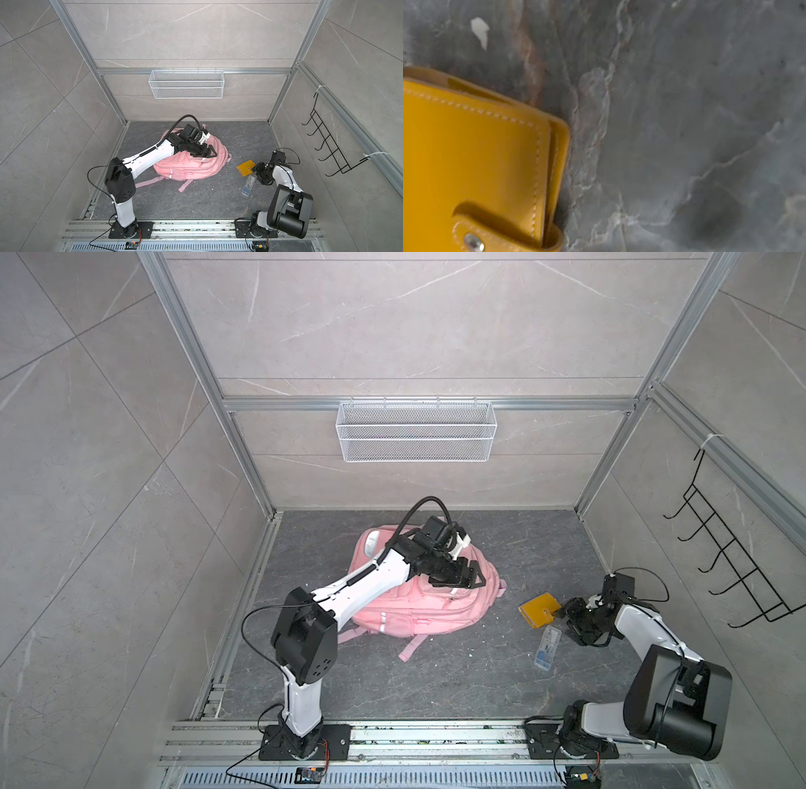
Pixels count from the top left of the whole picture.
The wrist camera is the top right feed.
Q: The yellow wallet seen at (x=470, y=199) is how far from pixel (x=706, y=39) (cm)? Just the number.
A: 9.4
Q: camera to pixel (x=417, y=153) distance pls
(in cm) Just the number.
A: 11.7
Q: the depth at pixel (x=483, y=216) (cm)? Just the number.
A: 11.6
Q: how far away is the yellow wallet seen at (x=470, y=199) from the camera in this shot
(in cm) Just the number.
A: 11.5
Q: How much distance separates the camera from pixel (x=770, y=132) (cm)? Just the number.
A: 9.8
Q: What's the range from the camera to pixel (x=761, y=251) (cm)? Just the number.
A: 10.5
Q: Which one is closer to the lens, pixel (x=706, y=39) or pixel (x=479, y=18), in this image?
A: pixel (x=706, y=39)
